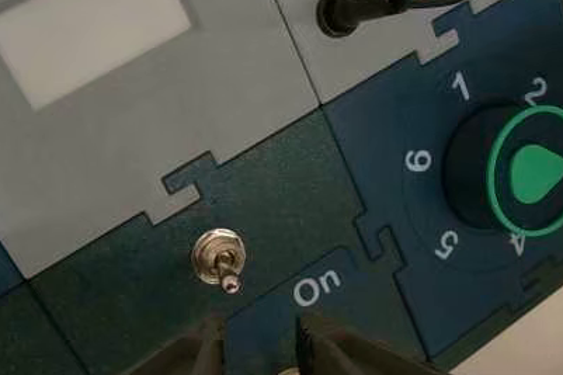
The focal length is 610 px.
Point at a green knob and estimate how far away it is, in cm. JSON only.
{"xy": [525, 160], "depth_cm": 19.8}
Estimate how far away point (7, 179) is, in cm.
16.1
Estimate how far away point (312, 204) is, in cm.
19.4
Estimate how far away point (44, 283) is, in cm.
16.9
